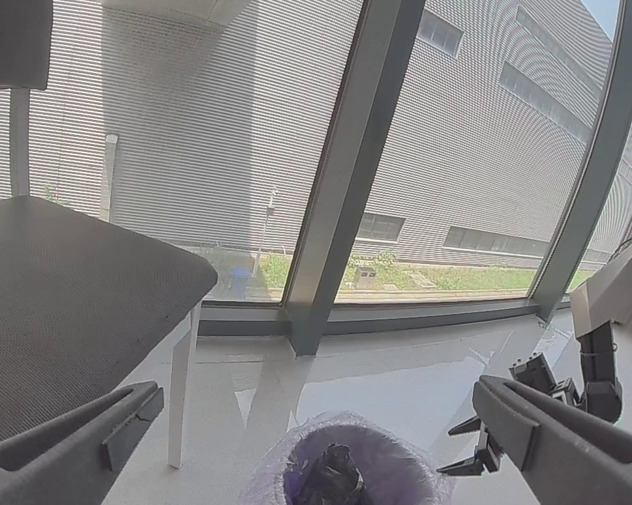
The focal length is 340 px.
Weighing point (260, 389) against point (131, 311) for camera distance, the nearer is point (131, 311).
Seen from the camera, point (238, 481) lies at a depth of 0.574m.
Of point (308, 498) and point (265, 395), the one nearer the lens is point (308, 498).
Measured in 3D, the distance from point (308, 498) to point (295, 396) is 0.411m.
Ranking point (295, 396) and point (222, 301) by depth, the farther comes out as point (222, 301).
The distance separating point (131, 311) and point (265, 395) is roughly 0.593m.
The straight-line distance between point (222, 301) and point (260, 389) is 0.289m.
